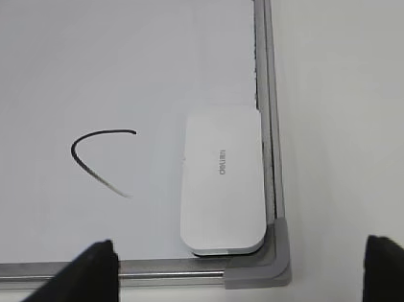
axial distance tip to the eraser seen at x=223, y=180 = 0.239 meters
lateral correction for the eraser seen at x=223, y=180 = Left: 0.008 meters
